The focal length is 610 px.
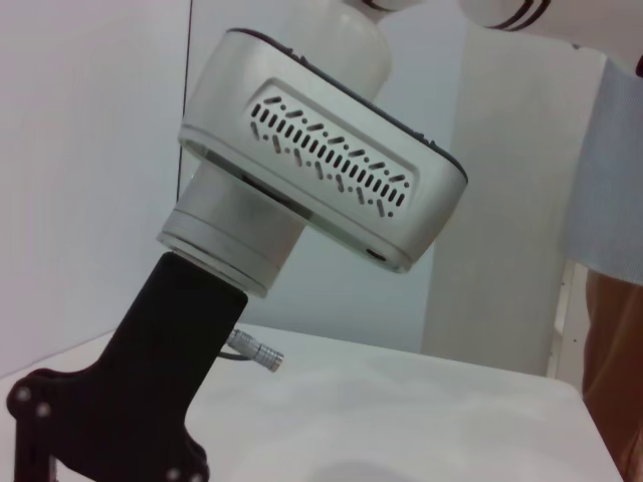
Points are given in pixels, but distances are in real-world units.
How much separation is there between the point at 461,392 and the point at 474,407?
0.044 meters

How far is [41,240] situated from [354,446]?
0.374 m

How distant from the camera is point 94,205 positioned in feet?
2.340

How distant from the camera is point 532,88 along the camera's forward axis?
172.2 centimetres

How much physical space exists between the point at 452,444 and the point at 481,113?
1321mm

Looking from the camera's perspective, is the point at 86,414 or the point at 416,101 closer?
the point at 86,414

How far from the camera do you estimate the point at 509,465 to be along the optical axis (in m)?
0.557

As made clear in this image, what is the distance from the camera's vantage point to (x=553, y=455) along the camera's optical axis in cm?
58.7

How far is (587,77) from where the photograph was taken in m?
1.712

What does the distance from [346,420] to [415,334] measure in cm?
33.2

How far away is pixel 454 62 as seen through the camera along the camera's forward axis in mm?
845

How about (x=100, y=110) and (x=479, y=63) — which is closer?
(x=100, y=110)

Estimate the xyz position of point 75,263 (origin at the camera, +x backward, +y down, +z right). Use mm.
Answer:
(-694, 22, -269)

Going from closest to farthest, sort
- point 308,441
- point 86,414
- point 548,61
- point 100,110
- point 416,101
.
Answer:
point 86,414, point 308,441, point 100,110, point 416,101, point 548,61

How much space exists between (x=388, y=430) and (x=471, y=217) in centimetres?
122.2

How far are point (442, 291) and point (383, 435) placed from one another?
1.160m

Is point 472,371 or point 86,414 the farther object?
point 472,371

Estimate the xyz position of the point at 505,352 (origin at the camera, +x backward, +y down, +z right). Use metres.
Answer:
(-1.740, 0.309, 0.540)

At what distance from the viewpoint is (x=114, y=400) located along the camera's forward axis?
0.858 ft

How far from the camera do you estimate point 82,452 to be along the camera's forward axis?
0.260 m

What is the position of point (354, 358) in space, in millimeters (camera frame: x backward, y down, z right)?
(-814, 153, 52)

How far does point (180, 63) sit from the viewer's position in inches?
33.81

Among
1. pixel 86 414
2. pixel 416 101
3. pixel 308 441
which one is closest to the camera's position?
pixel 86 414
